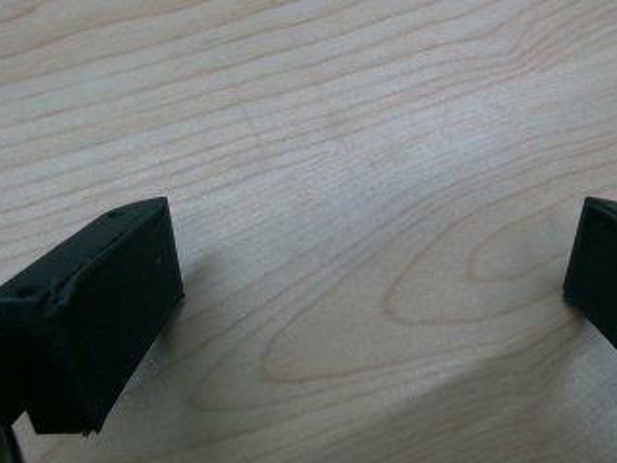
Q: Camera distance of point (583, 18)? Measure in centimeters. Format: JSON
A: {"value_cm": 12.8}
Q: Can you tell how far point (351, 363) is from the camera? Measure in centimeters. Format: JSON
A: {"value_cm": 9.7}
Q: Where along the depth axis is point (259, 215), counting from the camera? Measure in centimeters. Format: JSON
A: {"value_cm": 11.3}
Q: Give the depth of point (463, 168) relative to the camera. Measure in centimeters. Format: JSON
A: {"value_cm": 11.3}
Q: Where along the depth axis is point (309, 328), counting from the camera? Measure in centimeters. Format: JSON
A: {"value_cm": 10.1}
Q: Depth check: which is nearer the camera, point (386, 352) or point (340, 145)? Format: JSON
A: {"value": "point (386, 352)"}
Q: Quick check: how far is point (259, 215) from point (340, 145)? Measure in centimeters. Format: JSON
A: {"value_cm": 3.0}
